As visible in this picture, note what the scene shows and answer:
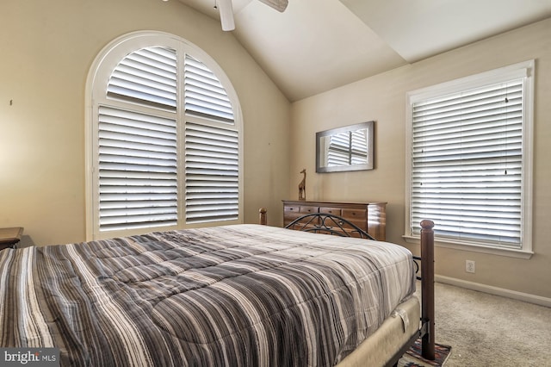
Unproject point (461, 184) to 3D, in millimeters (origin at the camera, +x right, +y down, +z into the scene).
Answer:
(1975, 14, 2895)

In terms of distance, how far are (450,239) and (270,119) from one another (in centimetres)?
290

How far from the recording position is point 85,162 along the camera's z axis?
269 cm

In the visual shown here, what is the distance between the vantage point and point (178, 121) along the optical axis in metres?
3.29

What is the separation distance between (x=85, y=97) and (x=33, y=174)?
2.81ft

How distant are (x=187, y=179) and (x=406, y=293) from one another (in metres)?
2.68

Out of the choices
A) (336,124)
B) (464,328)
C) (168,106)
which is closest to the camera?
(464,328)

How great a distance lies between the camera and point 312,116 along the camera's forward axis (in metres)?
4.32

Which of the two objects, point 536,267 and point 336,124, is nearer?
point 536,267

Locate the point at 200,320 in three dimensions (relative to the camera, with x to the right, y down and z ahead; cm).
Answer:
(-19, 35, 70)

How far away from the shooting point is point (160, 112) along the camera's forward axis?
3135mm

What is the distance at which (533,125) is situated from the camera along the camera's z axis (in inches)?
97.6

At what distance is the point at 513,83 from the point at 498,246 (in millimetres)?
1576

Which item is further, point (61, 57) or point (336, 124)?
point (336, 124)

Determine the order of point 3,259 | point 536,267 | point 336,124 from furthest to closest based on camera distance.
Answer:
point 336,124, point 536,267, point 3,259

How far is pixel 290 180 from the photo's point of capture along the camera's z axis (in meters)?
4.62

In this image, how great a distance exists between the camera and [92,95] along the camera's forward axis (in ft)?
8.93

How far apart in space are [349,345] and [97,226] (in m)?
2.68

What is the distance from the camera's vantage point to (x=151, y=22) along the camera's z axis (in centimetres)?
311

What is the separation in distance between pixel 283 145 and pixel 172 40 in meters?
2.15

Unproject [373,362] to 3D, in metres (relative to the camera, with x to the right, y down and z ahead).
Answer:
(0.41, 0.75, 1.14)

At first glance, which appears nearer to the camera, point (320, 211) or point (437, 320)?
point (437, 320)

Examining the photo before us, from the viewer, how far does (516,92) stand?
8.52 feet
